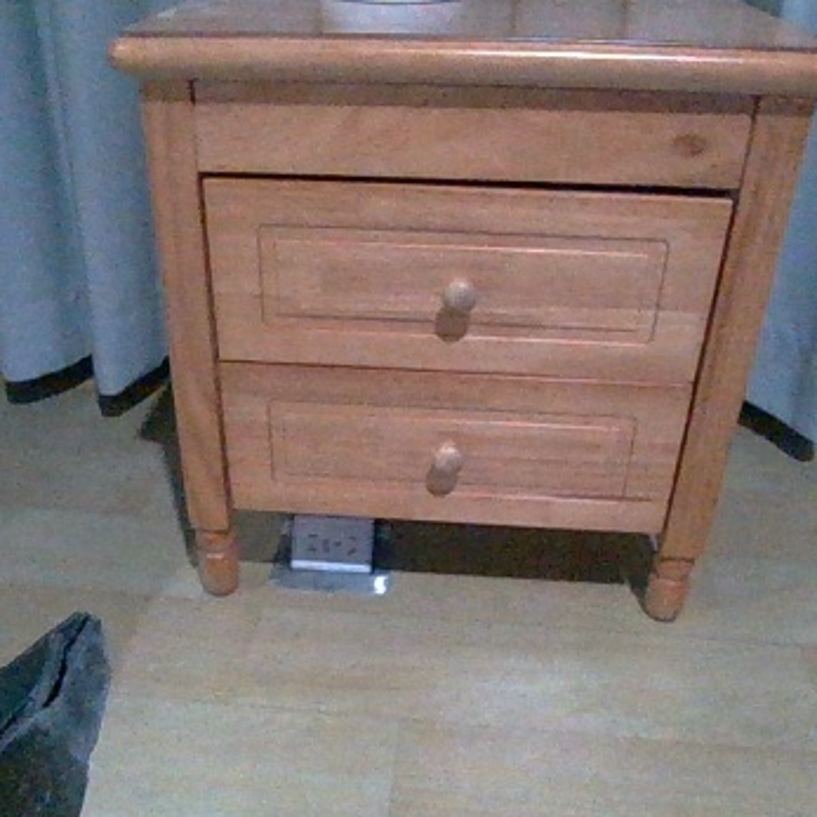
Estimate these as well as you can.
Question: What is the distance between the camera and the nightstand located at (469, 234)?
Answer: Around 65.3 cm.

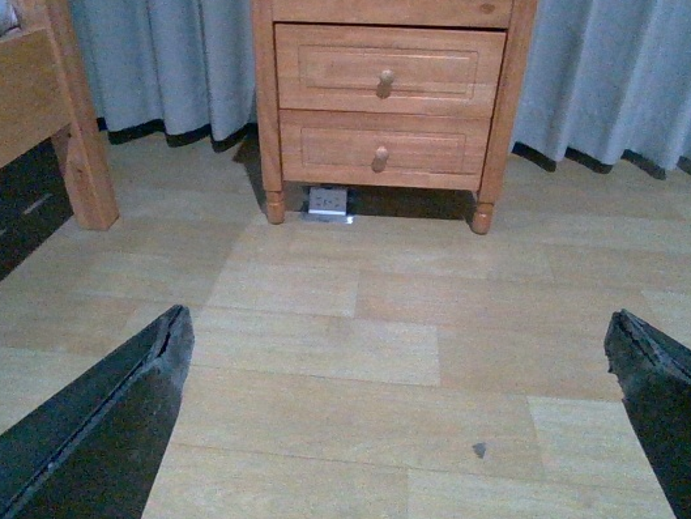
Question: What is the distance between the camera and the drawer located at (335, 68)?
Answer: Around 86.6 cm.

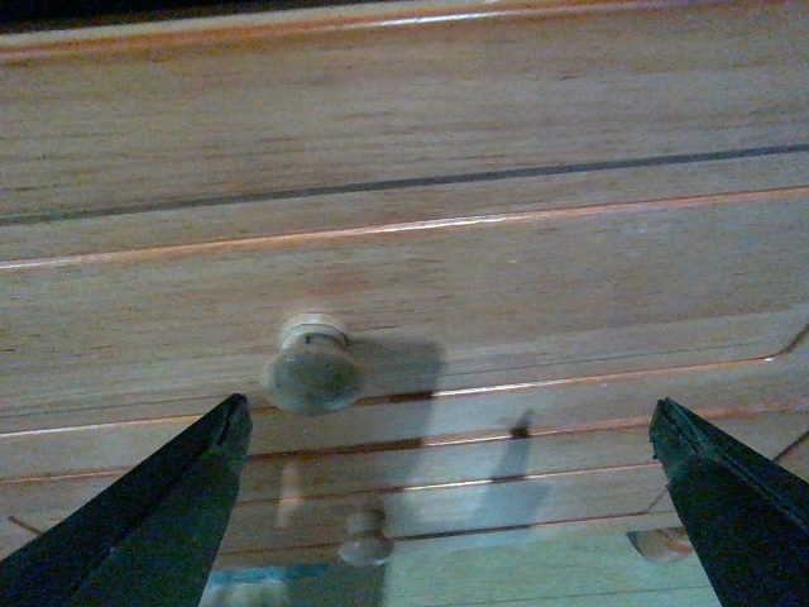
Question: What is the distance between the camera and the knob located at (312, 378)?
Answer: Around 11.4 cm.

